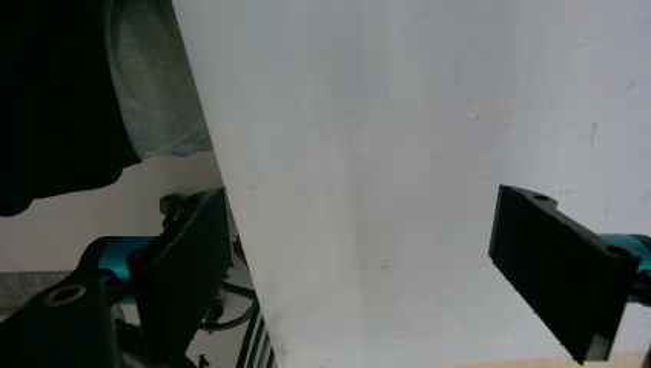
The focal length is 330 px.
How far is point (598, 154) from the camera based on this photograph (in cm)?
20.6

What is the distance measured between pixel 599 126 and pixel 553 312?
0.179 metres

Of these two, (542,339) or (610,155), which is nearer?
(610,155)

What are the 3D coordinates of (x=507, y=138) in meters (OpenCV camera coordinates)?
(0.113, -0.028, 0.206)

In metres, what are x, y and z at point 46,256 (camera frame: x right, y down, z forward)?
(-0.864, 0.228, 1.028)

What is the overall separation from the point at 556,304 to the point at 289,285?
19.7cm

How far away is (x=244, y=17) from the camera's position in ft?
0.627

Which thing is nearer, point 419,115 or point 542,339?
point 419,115

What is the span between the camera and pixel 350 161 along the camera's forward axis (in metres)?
0.215

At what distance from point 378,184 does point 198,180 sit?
2.606ft

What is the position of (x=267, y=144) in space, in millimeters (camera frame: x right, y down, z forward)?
(-37, -25, 214)

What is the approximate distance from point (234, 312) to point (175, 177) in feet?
1.446

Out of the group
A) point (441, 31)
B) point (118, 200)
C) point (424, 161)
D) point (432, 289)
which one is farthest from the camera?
point (118, 200)

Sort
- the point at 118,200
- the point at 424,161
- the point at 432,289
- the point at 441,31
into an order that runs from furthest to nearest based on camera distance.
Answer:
the point at 118,200 > the point at 432,289 > the point at 424,161 > the point at 441,31

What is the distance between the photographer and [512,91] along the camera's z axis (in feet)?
0.644

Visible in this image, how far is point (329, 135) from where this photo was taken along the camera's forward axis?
210mm

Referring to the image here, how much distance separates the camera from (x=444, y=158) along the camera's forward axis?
21.2 centimetres

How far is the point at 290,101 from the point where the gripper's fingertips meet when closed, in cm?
11.3

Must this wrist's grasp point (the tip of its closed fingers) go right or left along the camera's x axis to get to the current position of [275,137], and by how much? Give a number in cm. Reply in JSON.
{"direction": "left", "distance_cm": 4.0}

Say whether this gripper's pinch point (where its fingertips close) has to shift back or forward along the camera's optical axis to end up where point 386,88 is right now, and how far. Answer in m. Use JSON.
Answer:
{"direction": "forward", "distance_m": 0.087}

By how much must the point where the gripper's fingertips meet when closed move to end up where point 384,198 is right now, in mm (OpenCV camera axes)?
(31, 3, 110)

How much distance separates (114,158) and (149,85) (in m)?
0.092

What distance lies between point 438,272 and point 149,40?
1.004 ft

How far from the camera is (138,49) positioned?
0.292m

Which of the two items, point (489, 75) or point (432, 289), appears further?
point (432, 289)

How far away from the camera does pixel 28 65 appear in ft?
0.923

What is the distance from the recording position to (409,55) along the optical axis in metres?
0.193
